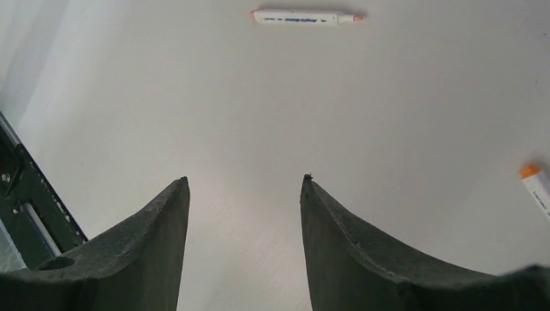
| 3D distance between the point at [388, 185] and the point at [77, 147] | 16 in. |
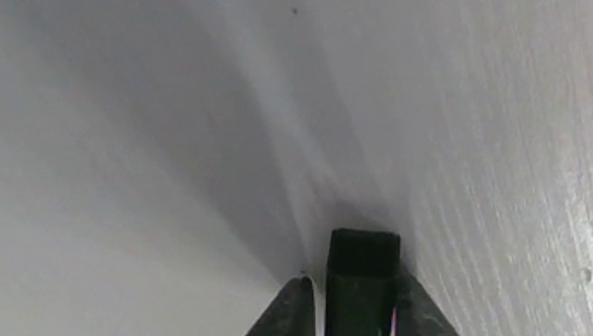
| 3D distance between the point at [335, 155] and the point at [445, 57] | 1 in. |
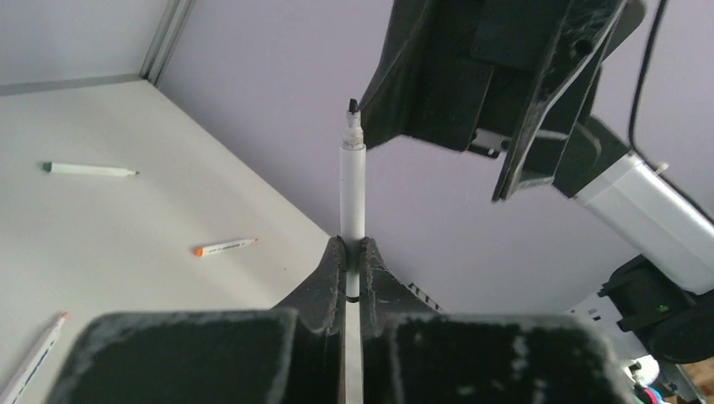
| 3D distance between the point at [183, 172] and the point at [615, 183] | 24 in. |
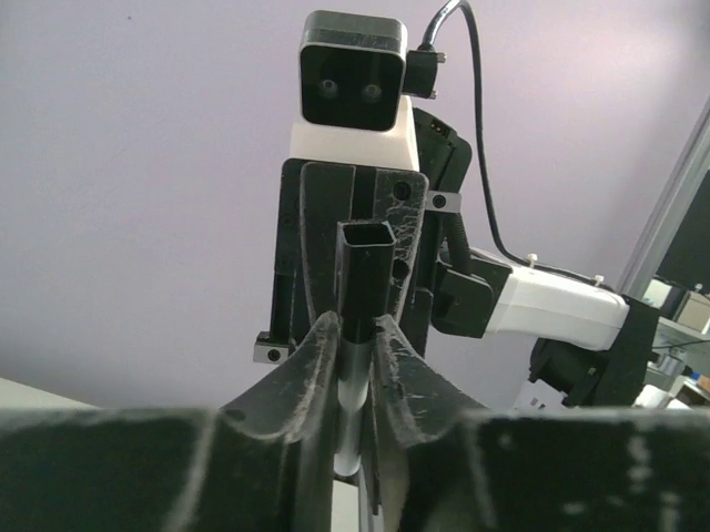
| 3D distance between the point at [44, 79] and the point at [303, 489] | 32 in. |
